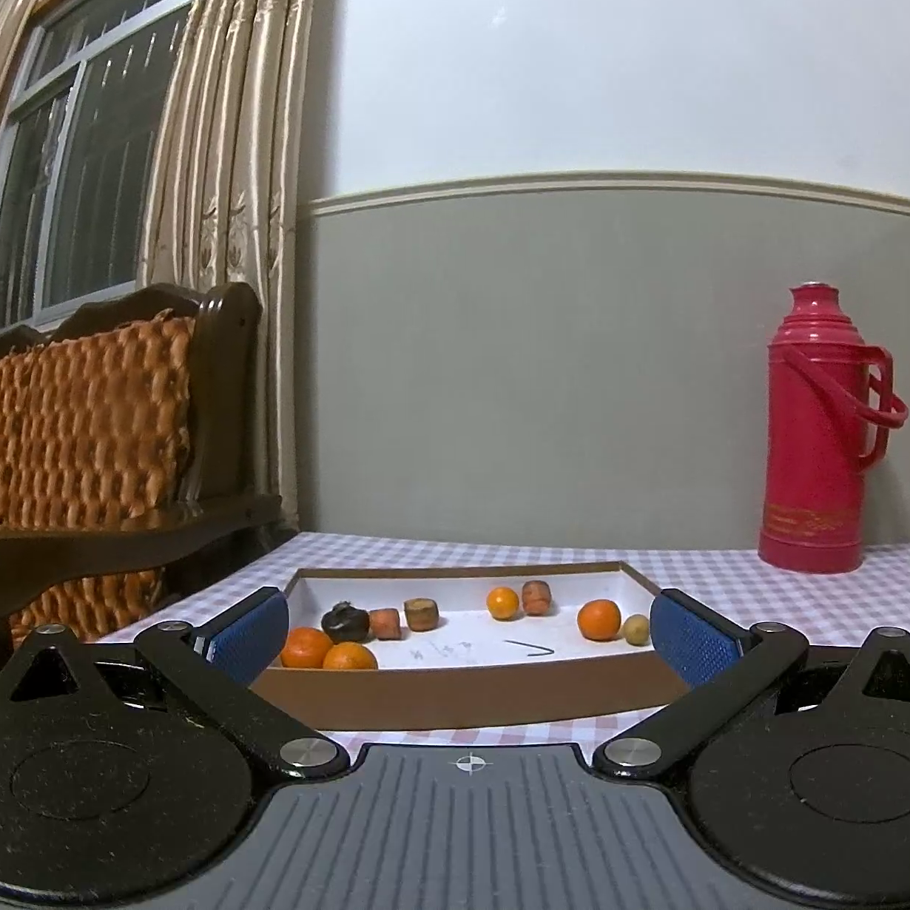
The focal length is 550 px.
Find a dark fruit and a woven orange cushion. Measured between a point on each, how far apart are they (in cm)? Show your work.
Dark fruit: pixel (346, 620), depth: about 45.0 cm
Woven orange cushion: pixel (50, 422), depth: about 79.0 cm
Offset across the image: about 68.7 cm
Depth offset = 79.0 - 45.0 = 34.0 cm
Total distance = sqrt(offset across the image^2 + depth offset^2) = sqrt(68.7^2 + 34.0^2) = 76.7 cm
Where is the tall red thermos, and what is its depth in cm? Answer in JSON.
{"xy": [820, 436], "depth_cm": 58.6}
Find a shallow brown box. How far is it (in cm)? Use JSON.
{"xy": [464, 695], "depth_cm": 32.9}
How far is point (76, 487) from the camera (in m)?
0.735
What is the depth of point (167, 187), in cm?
83.3
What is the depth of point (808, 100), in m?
0.683
